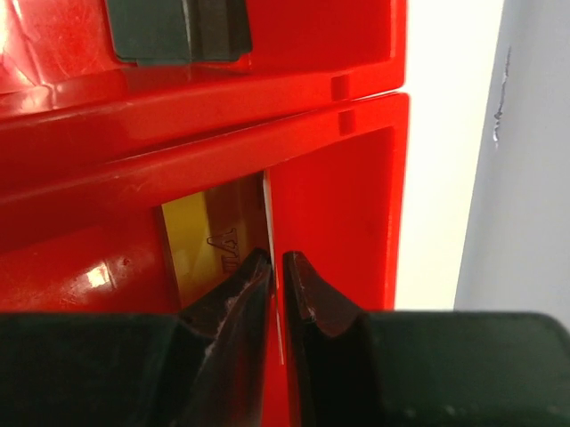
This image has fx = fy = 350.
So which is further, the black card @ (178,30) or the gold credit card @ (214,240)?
gold credit card
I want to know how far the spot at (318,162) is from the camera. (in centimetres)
15.0
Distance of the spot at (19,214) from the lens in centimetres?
6.0
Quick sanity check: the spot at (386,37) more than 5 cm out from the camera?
yes
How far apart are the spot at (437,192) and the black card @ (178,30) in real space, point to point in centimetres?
27.8
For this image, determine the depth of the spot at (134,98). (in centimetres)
7.0
